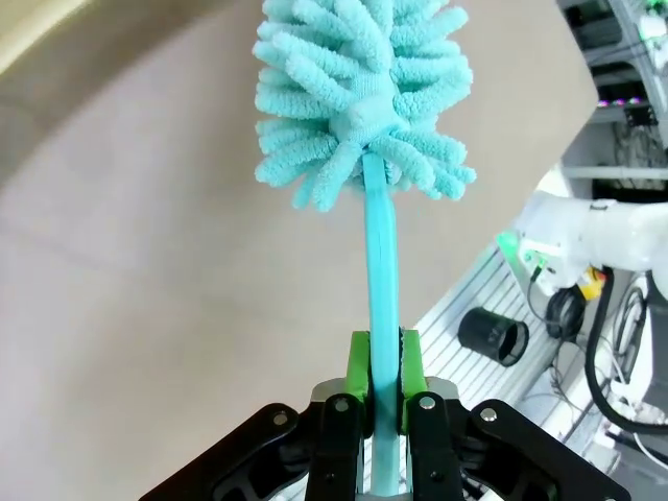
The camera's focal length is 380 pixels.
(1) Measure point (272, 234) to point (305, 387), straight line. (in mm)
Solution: ~161mm.
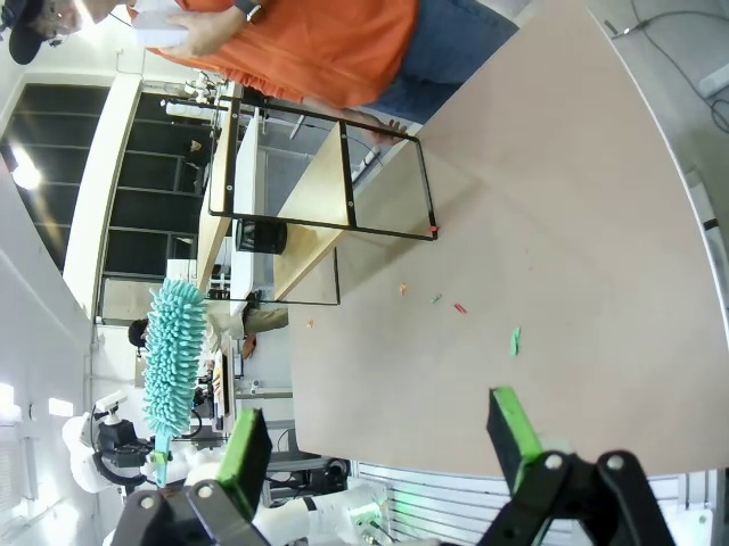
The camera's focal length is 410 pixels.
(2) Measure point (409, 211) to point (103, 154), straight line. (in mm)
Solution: ~6771mm.
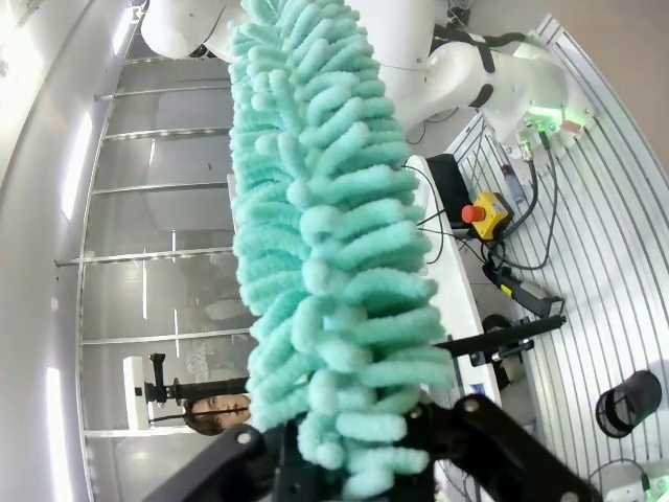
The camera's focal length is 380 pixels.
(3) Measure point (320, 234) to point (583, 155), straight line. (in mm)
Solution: ~647mm.
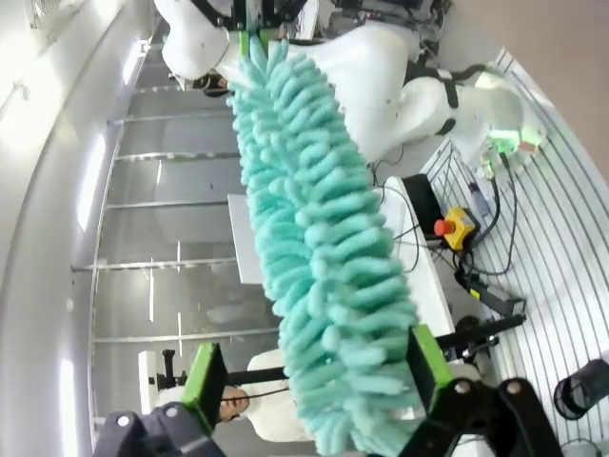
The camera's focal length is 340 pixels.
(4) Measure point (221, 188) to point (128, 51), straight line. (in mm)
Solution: ~2510mm.
